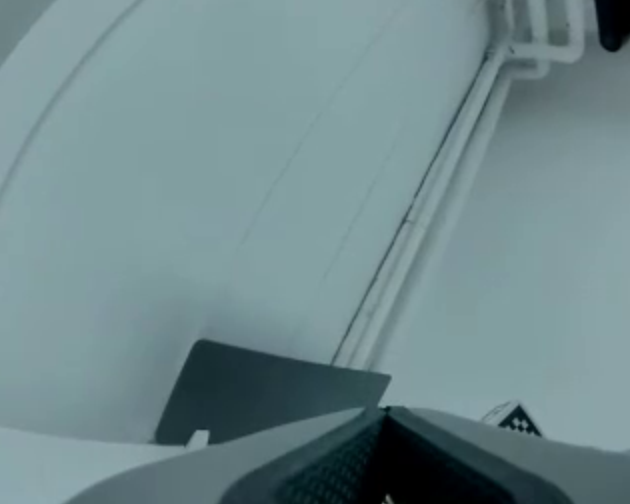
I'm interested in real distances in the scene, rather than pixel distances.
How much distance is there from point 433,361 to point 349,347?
1.126 ft

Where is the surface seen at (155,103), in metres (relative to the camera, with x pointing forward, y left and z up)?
(0.485, 0.283, 0.255)

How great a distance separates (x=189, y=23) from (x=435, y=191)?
93.7 centimetres

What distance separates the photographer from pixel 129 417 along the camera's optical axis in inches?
22.33

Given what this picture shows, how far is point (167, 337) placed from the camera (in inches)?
23.85

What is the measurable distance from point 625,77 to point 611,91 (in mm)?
153

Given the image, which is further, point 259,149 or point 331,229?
point 331,229

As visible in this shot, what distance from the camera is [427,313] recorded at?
1.132 meters

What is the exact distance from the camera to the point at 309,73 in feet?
2.211

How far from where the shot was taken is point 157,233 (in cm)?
55.2

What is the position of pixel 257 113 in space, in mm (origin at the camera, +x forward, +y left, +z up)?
(622, 129, 294)

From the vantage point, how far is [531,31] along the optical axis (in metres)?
1.031

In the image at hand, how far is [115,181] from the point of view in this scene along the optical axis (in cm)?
47.8

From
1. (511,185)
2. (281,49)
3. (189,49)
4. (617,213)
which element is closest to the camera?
(189,49)

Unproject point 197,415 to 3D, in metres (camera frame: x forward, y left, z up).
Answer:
(0.555, 0.245, -0.318)

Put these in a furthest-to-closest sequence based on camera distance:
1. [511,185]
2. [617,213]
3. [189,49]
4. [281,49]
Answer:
[511,185], [617,213], [281,49], [189,49]

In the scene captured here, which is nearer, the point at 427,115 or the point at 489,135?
the point at 427,115

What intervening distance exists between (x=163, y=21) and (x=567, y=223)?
1.361 m

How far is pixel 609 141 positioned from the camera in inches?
35.18

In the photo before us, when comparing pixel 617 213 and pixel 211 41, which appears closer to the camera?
pixel 211 41

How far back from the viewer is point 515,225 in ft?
3.429

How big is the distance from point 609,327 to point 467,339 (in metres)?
0.526

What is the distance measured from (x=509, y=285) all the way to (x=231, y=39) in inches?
45.02
